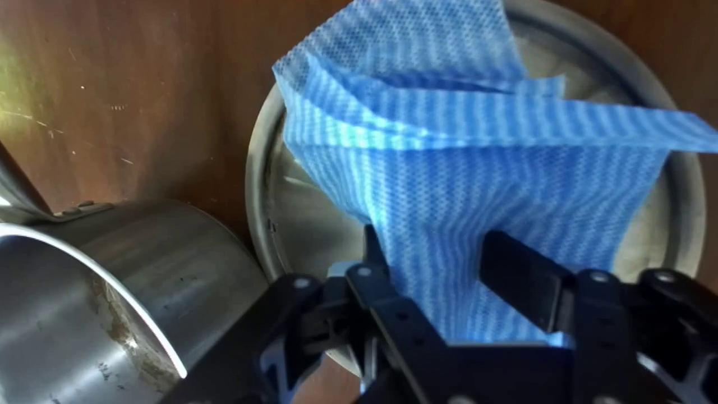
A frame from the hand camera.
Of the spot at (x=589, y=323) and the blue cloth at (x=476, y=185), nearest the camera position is the spot at (x=589, y=323).
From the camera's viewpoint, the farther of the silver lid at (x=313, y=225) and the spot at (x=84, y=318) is the spot at (x=84, y=318).
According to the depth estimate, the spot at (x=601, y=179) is 14 cm from the camera.
